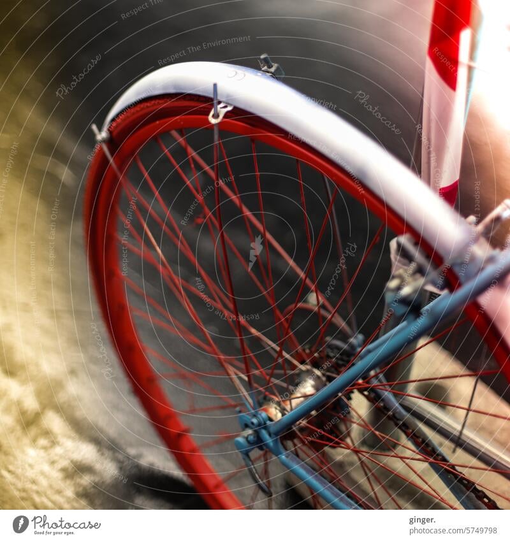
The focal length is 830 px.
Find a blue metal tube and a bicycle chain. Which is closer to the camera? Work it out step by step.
Blue metal tube: at (308, 475), depth ≈ 95.7 cm
Bicycle chain: at (431, 451), depth ≈ 106.1 cm
Depths: 95.7 < 106.1
Closer: blue metal tube
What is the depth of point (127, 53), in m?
1.158
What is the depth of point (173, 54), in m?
1.168
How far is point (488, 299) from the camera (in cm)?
75.7
